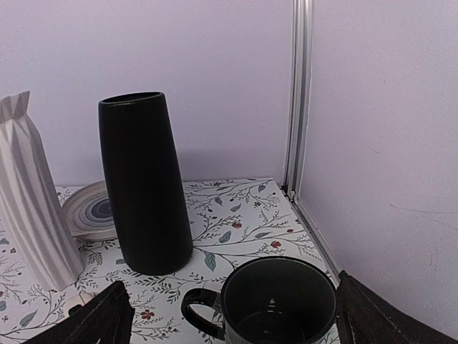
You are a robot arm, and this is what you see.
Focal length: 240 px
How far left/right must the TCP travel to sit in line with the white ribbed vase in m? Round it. Close to 0.21m left.
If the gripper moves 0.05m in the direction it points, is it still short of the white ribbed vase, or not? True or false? true
